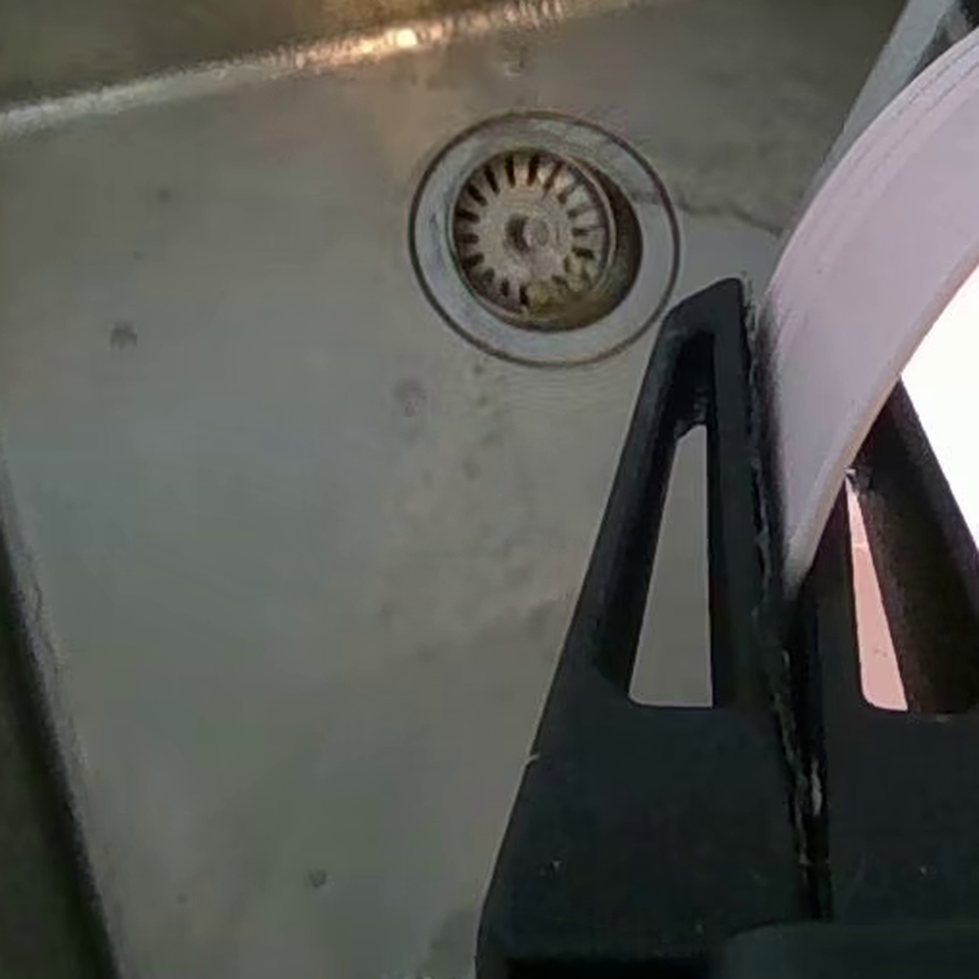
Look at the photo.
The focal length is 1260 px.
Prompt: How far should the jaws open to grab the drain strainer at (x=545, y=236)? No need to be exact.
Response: ~11 centimetres

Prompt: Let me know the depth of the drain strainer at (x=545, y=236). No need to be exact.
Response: ~54 centimetres

